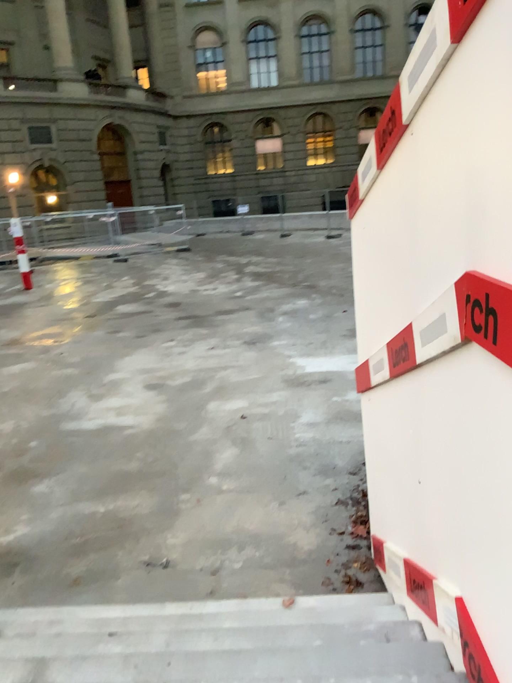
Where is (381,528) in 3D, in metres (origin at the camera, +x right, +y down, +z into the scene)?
(0.64, 0.98, 2.84)

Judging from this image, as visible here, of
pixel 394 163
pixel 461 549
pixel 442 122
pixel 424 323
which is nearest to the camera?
pixel 442 122

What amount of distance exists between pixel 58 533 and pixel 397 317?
9.10ft

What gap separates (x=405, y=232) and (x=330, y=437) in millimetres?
3259

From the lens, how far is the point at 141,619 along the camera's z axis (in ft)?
7.69

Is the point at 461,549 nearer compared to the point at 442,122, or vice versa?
the point at 442,122

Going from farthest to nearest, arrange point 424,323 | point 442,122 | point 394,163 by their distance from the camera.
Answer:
1. point 394,163
2. point 424,323
3. point 442,122

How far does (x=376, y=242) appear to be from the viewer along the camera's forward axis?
241 centimetres

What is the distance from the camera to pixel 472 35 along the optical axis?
118 cm

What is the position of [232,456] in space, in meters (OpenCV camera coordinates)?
(-0.19, 1.00, 4.65)

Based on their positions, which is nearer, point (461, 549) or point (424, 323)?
point (461, 549)

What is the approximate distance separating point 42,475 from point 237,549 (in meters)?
1.92

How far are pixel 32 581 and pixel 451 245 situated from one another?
10.3 ft

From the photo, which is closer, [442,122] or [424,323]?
[442,122]

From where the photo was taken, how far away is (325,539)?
354 centimetres

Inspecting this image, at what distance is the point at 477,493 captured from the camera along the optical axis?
4.43 ft

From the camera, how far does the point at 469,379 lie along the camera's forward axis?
4.37 feet

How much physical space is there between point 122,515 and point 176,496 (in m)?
0.40

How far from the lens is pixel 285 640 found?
2.08 metres

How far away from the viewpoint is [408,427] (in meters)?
2.07

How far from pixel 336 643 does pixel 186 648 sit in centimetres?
54

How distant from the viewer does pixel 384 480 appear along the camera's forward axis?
2801 millimetres

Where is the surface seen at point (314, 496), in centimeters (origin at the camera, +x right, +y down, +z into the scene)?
(42, 115, 401)
